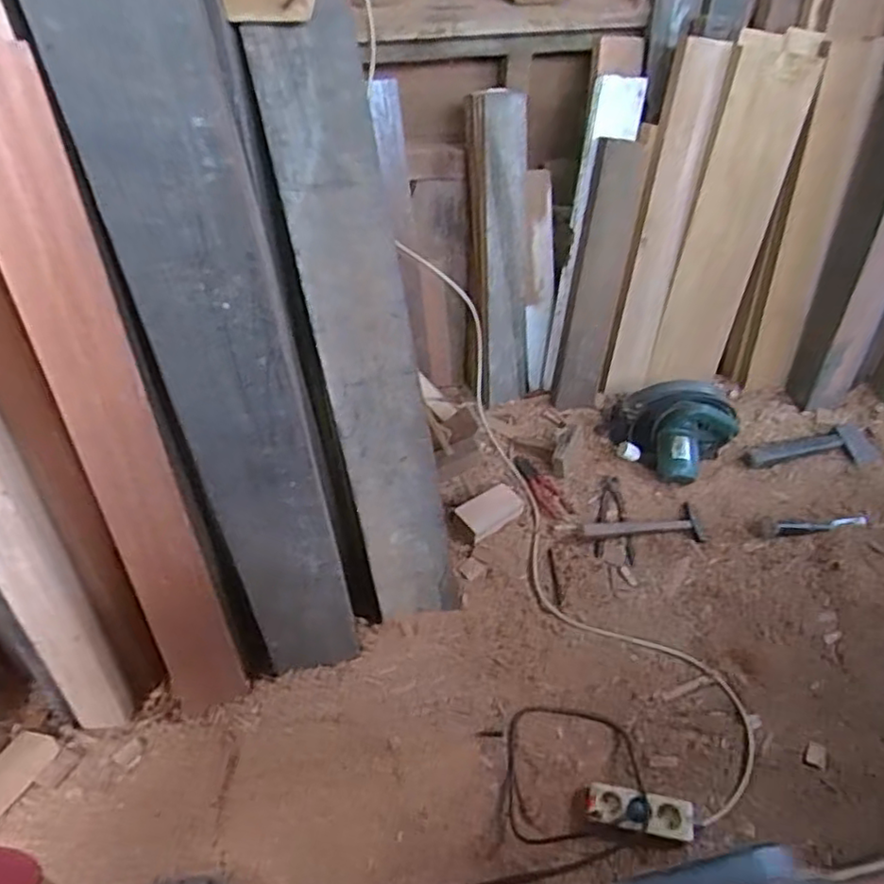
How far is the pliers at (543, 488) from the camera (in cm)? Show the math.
Opposite edges: (522, 456), (561, 520)
Real size parallel to the image plane ≈ 16.6 cm
Size in the image = √((561 − 522)² + (520 − 456)²) = 75 px
Focal length ≈ 660 px
Depth = focal length × real size / size in the image = 660 × 16.6 / 75 = 146.1 cm
